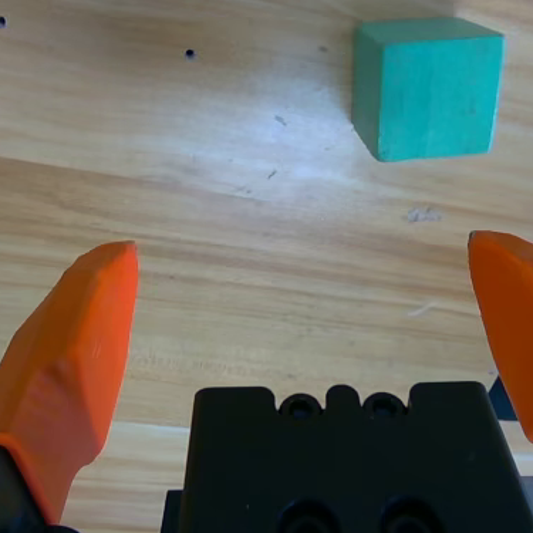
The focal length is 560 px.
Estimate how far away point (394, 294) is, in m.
0.270
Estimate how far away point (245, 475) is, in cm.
6.8
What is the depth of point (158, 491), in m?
0.321
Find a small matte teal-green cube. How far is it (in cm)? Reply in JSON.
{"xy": [428, 76], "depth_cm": 17.9}
